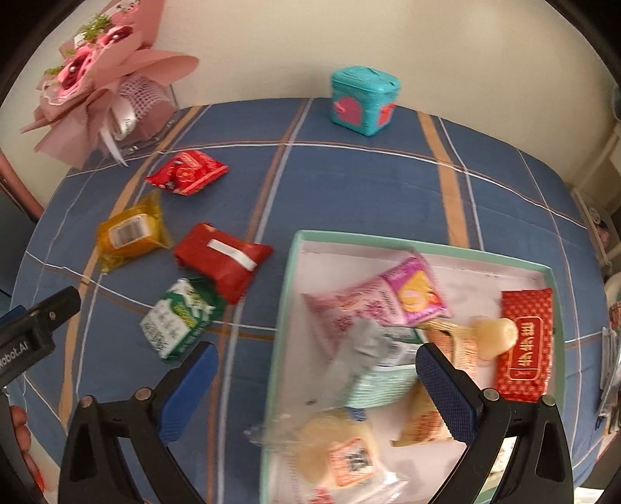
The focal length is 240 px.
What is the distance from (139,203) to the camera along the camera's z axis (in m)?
0.190

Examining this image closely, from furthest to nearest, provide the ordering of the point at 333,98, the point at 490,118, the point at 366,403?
1. the point at 490,118
2. the point at 333,98
3. the point at 366,403

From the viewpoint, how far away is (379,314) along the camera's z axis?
15.1cm

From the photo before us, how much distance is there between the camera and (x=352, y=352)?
13.0 cm

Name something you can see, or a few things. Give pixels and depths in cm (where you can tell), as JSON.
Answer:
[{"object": "red wrapped block", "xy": [223, 258], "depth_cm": 18.5}, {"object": "green-and-white packet", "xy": [179, 316], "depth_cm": 16.4}, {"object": "orange packet", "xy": [130, 233], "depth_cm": 18.3}, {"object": "mint-rimmed tray", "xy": [289, 295], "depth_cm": 17.4}, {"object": "crinkled red bag", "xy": [186, 173], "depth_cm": 21.1}, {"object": "flat red pack", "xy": [526, 341]}]

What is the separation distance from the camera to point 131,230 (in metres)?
0.183

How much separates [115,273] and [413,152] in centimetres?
40.5

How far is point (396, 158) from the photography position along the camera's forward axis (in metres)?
0.263

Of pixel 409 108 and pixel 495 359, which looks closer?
pixel 495 359

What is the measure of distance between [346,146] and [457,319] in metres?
0.237

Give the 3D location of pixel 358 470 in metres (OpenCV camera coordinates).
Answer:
(0.026, 0.116, 0.104)

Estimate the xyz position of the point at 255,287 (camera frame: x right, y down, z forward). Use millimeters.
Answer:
(-51, 12, 201)

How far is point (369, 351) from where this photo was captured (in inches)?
4.92

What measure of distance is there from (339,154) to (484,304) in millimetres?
234

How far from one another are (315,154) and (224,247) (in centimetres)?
16.1

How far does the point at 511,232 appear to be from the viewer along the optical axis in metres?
0.223

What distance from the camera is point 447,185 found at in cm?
24.7

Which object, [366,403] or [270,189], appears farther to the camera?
[270,189]
